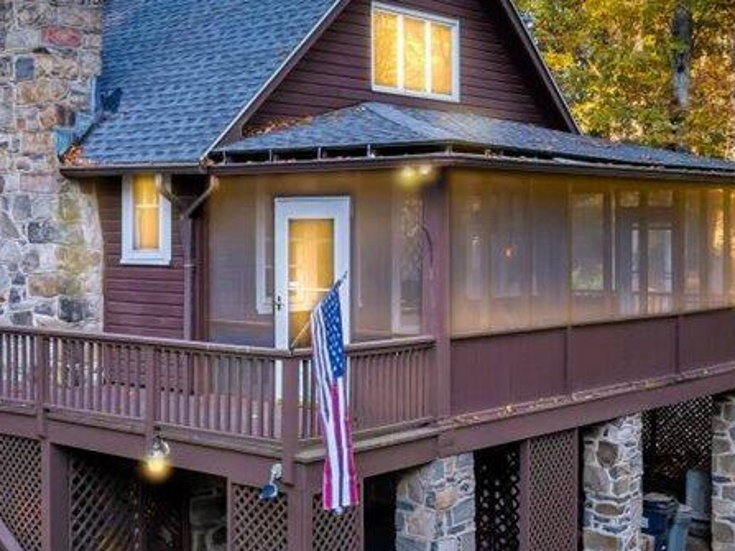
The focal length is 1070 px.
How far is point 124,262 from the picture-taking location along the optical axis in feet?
46.6

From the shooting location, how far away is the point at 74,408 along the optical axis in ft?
36.1

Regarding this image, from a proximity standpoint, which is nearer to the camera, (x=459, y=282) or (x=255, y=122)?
(x=459, y=282)

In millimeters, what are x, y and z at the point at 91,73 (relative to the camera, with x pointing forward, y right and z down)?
(14401, -3839, -2803)

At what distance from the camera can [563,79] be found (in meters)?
26.1

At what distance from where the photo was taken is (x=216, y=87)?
1376 centimetres

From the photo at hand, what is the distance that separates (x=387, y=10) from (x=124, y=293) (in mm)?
5701

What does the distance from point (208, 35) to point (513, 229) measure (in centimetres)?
574

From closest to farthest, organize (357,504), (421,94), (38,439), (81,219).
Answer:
(357,504)
(38,439)
(81,219)
(421,94)

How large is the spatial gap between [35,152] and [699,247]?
932cm

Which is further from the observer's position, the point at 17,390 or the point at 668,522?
the point at 668,522

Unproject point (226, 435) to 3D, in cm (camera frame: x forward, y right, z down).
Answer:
(977, -132, 146)

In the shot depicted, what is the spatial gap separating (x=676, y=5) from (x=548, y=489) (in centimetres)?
1450

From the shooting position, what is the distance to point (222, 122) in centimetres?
1287

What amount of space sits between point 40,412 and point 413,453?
159 inches

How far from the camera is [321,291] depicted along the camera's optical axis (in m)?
12.7

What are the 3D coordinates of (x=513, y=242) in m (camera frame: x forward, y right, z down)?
(12.26, 1.58, -0.38)

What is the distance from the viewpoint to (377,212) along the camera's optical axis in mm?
12244

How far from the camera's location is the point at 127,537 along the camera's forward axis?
40.0 feet

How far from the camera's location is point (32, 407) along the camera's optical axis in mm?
11403

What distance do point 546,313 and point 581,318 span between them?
988mm

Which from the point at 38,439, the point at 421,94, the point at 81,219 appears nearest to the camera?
the point at 38,439
